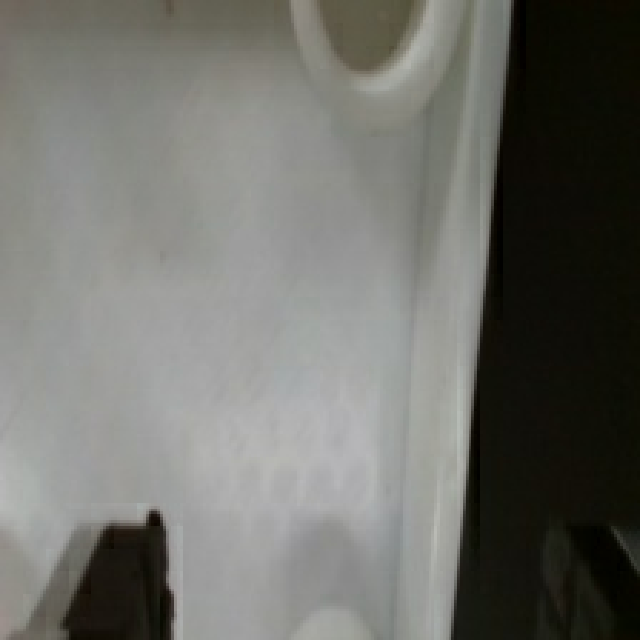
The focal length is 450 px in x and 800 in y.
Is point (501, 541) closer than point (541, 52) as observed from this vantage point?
No

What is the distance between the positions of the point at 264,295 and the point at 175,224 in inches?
0.99

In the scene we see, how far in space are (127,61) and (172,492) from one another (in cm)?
6.8

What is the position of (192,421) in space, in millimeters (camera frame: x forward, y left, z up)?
(129, 38, -17)

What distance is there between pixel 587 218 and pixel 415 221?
0.05m

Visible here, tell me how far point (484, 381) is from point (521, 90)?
0.05 meters

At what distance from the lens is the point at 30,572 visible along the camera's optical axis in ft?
0.44

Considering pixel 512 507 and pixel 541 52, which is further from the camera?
pixel 512 507

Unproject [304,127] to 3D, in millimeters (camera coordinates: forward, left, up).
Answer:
(116, 5, 27)

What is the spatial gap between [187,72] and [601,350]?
12.6 centimetres

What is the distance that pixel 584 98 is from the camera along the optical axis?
4.75 inches

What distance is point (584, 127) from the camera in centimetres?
12.2

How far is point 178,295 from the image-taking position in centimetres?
12.2

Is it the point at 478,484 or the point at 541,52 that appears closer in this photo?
the point at 541,52

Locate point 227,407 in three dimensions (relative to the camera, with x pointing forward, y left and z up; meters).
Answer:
(0.129, 0.028, -0.015)

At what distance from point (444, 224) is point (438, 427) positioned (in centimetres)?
3.5

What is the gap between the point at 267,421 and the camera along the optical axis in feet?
0.43

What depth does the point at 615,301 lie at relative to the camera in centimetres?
13.3

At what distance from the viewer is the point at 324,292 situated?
0.12m

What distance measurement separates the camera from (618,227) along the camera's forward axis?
12.8 cm

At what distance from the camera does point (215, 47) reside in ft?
0.36
